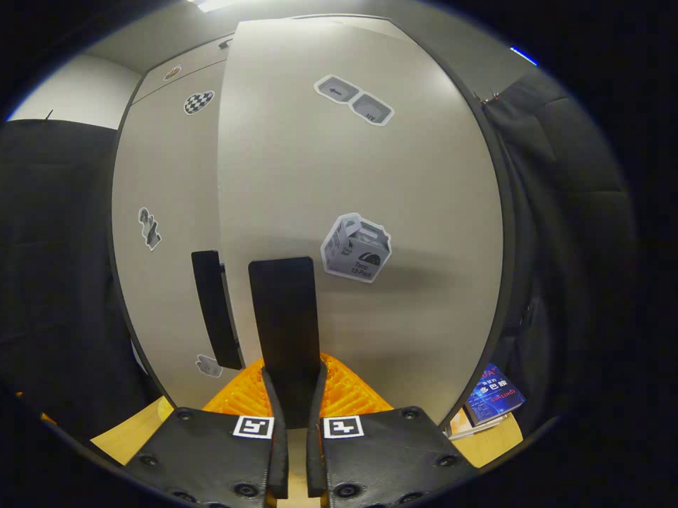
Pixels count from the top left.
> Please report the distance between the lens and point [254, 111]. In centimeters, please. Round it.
14 centimeters.
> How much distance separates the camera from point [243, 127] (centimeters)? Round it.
14 centimeters.
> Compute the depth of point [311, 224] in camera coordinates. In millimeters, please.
146 millimeters.
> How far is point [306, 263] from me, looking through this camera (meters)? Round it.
0.12 meters.
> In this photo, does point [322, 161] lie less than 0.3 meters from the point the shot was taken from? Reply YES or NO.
YES.
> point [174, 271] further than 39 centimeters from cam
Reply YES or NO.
NO.
